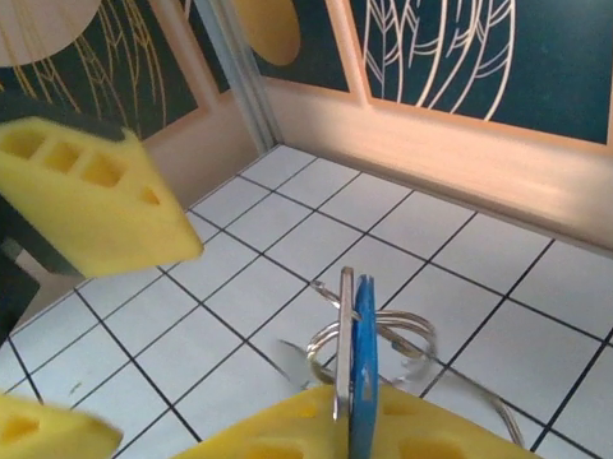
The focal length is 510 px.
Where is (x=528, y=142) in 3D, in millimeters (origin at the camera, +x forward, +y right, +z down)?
(522, 237, -93)

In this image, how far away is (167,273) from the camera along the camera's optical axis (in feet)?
2.312

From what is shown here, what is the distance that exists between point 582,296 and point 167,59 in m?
0.658

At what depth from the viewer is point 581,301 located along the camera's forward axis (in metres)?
0.467

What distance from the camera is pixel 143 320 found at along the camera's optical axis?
25.34 inches

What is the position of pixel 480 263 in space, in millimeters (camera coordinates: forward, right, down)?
(544, 192, 37)

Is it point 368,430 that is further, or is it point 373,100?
point 373,100

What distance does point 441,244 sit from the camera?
0.585 m

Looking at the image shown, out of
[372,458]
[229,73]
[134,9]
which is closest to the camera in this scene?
[372,458]

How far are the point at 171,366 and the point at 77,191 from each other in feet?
1.552

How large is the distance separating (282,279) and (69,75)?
410 mm

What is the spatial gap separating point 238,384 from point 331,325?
0.372 ft

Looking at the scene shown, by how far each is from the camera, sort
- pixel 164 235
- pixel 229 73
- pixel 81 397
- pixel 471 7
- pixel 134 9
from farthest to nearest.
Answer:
pixel 229 73 > pixel 134 9 > pixel 81 397 > pixel 471 7 > pixel 164 235

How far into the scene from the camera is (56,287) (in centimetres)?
75.9

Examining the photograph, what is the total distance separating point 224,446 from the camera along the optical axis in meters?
0.070

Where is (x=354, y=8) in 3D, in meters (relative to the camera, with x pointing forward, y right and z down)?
(0.597, 0.058, -0.264)

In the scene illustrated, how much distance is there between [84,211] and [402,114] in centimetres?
55.5

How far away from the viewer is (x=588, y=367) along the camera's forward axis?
1.369 ft

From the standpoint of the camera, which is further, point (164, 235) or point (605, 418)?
point (605, 418)

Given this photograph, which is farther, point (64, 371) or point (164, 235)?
point (64, 371)

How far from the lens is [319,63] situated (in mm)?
711

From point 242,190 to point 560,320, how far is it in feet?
1.677

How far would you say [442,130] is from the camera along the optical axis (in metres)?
0.608
